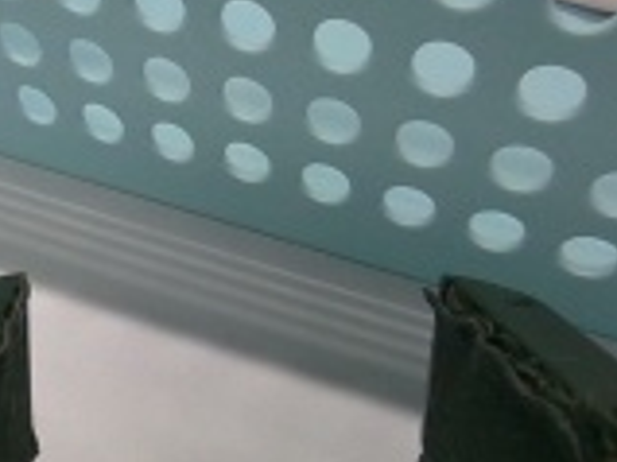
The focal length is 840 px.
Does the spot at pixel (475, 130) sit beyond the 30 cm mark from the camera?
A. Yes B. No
B.

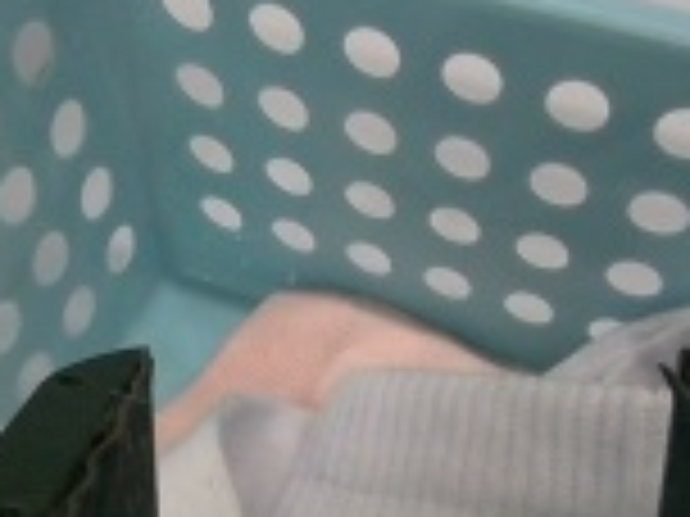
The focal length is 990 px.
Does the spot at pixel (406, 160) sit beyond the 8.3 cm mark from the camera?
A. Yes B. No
A.

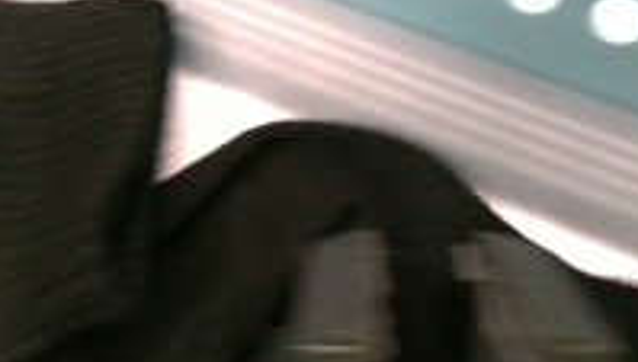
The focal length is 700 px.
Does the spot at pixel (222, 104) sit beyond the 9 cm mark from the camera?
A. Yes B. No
A.

